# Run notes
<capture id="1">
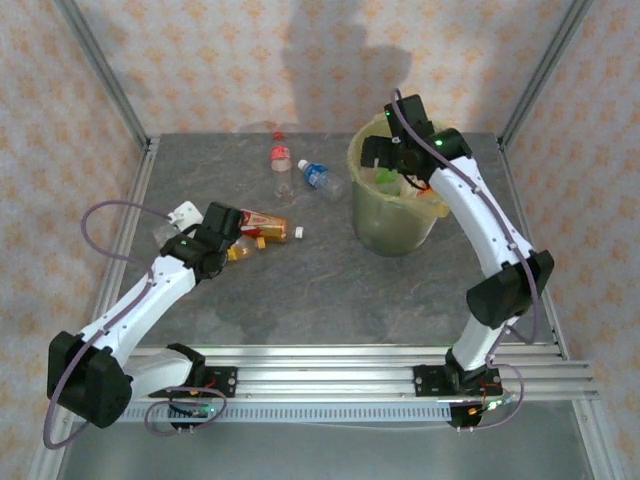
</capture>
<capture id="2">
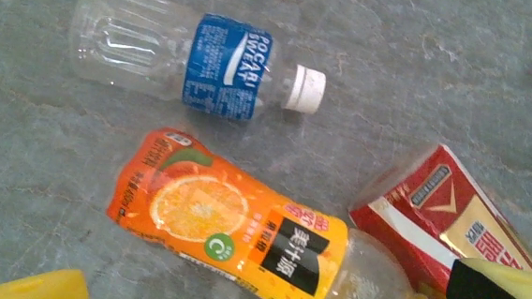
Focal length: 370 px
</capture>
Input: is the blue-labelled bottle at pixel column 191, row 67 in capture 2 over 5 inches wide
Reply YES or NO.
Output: NO
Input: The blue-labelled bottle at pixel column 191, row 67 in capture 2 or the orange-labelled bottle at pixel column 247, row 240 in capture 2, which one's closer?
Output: The orange-labelled bottle
